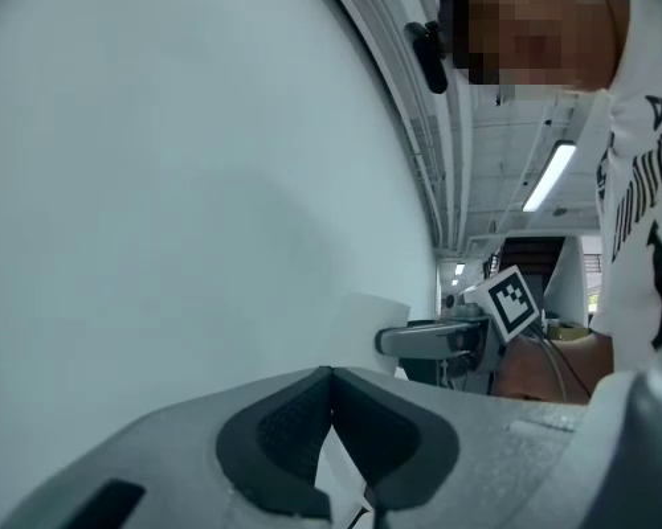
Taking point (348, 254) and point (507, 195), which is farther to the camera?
point (507, 195)

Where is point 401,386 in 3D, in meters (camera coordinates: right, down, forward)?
(0.034, 0.058, 0.082)

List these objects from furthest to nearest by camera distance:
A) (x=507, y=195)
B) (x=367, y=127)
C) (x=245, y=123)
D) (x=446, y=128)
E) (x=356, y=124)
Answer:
(x=507, y=195), (x=446, y=128), (x=367, y=127), (x=356, y=124), (x=245, y=123)

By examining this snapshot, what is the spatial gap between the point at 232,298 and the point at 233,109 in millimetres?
295

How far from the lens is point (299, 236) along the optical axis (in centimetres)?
39.1

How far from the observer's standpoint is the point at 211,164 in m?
0.234

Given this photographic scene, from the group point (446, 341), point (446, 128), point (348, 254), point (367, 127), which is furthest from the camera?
point (446, 128)

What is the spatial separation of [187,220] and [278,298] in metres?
0.189

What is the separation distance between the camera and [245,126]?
10.89 inches

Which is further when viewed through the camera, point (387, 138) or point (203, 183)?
point (387, 138)

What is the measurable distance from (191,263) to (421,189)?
2398 millimetres

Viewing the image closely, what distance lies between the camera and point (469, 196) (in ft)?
7.842

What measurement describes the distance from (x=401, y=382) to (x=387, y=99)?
5.257ft

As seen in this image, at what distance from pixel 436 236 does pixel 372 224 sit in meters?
2.888

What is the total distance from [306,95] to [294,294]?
47.9cm

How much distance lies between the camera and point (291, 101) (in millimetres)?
369

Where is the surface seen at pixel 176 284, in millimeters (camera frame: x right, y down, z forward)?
(-178, 22, 197)

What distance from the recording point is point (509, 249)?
308.6 cm

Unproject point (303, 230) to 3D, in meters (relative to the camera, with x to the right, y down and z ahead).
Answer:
(-0.055, -0.069, 0.401)

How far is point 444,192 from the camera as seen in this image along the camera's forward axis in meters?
2.085

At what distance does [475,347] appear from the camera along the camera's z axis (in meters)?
0.175

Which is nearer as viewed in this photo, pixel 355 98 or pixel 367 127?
pixel 355 98

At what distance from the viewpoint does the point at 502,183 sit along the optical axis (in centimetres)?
195.9
